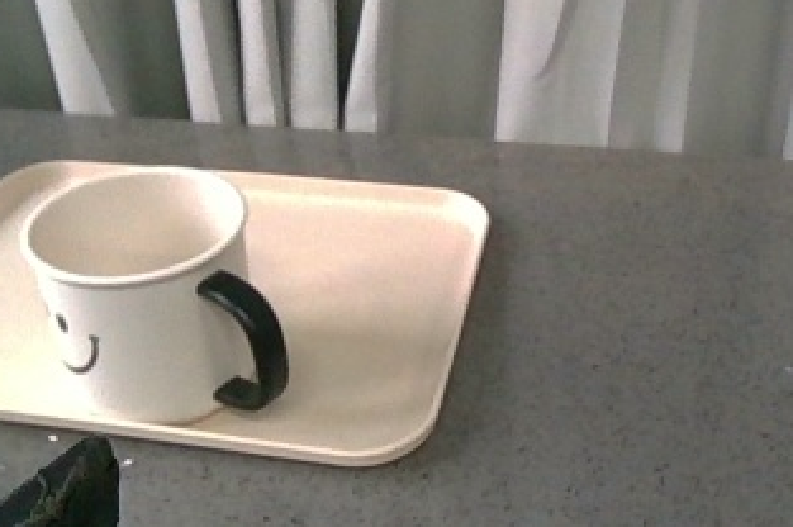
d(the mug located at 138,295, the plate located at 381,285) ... 168 mm
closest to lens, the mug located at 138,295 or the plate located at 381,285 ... the mug
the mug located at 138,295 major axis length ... 120 mm
